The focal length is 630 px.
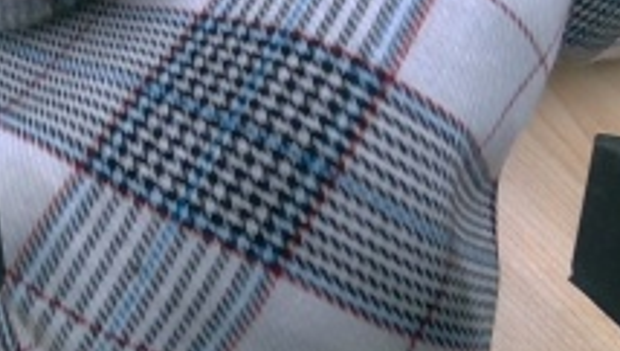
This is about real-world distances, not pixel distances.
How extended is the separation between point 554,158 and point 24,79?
0.187 metres

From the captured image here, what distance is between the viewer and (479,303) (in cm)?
12.3

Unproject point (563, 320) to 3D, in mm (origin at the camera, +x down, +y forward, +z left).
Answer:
(46, 218, -80)

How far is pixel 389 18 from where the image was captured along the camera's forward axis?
0.101 metres

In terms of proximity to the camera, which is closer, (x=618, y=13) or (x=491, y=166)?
(x=491, y=166)

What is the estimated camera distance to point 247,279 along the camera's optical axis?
9.9cm

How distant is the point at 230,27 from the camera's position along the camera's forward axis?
106mm

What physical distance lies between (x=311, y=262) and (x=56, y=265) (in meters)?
0.040

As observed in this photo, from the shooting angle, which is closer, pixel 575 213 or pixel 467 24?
pixel 467 24

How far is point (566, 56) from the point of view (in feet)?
0.662

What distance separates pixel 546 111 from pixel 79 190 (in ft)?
0.622

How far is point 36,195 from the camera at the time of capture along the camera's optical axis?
3.84 inches

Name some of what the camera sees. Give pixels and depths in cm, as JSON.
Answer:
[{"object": "cloth", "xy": [253, 88], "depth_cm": 10.0}]

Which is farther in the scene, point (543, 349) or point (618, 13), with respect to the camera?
point (543, 349)

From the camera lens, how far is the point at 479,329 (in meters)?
0.123

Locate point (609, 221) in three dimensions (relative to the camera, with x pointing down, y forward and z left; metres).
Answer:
(0.006, 0.089, -0.039)

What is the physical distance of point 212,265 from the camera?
0.319ft
